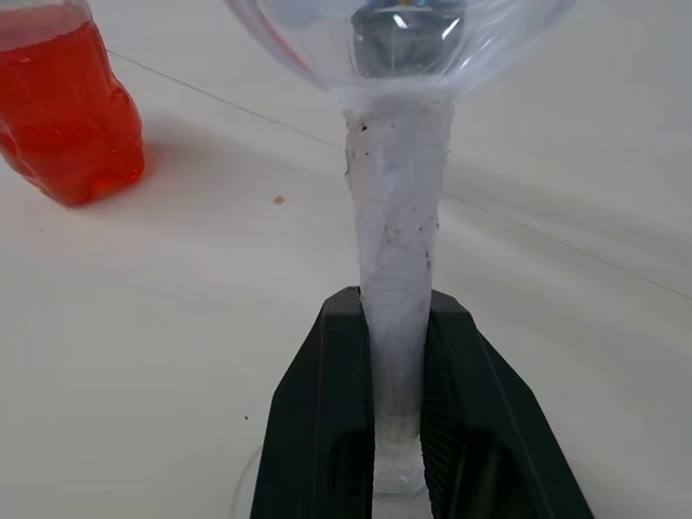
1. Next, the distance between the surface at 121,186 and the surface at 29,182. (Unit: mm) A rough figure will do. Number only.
39
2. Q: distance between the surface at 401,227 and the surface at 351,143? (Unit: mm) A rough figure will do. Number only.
16
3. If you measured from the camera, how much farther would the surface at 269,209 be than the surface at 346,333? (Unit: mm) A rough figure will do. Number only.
116
